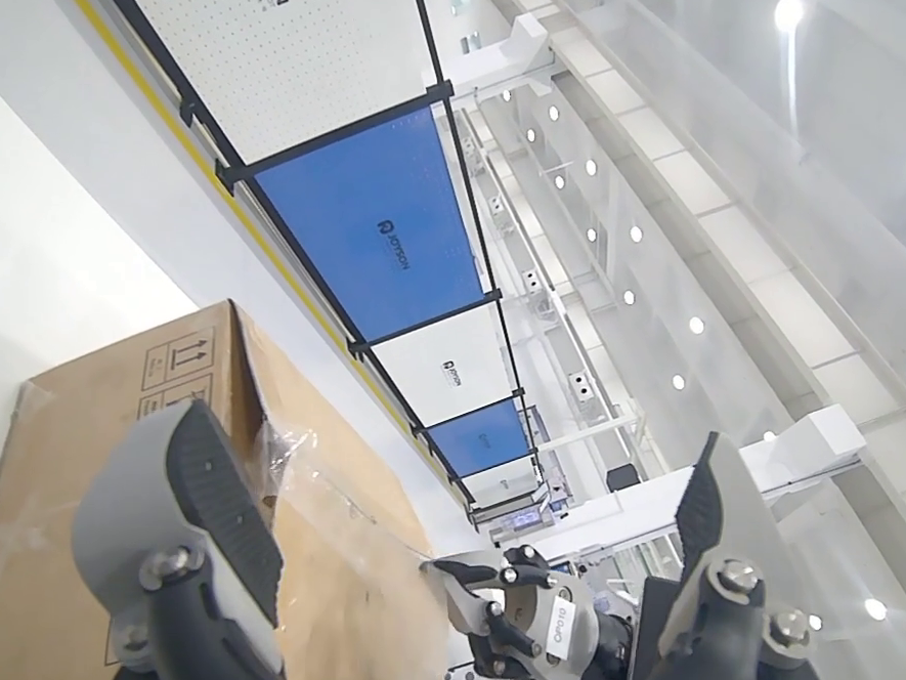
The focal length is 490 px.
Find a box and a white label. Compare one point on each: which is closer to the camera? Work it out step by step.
Box: pixel (31, 672), depth ≈ 21.1 cm
White label: pixel (563, 612), depth ≈ 30.2 cm
Compare the depths: 21.1 < 30.2
Answer: box
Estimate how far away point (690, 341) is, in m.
6.38
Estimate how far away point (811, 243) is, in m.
5.00
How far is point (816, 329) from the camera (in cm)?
503.1
